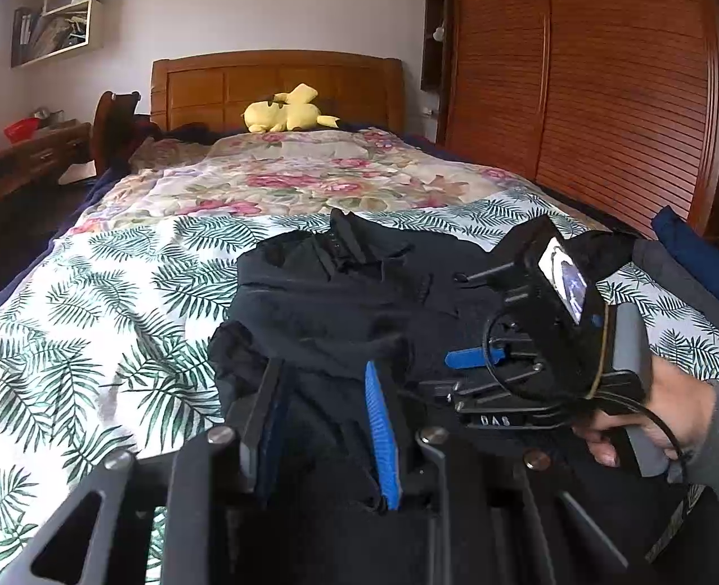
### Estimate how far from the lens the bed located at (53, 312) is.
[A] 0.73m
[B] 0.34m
B

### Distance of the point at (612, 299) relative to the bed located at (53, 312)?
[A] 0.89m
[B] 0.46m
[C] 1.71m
A

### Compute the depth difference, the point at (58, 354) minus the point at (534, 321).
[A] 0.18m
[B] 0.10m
B

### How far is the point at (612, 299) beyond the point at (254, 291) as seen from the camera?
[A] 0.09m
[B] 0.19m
A

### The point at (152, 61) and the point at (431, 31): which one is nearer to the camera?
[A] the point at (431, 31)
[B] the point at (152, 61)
B

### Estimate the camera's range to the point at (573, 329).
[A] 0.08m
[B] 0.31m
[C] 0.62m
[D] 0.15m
D

